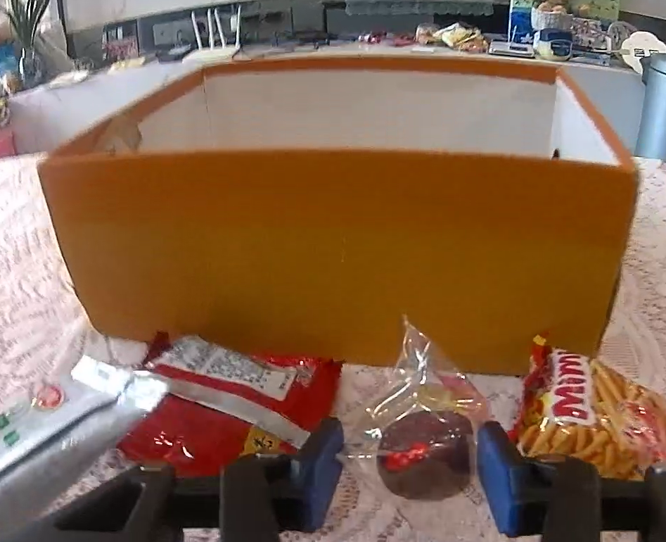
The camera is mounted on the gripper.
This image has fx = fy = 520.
Q1. Could you estimate how far the surface at (295, 395) is from the camera (cm)?
A1. approximately 23.2 cm

Q2. Give the depth of the surface at (375, 229) relative to the camera. [cm]
A2. approximately 22.5 cm

Q3. closer one? the surface at (190, 445) / the surface at (149, 208)
A3. the surface at (190, 445)

Q4. What is the true 3D distance from the surface at (295, 395) to the surface at (104, 299) (cm)?
A4. approximately 13.8 cm

Q5. the surface at (104, 299) vs the surface at (503, 352), which is further away
A5. the surface at (104, 299)

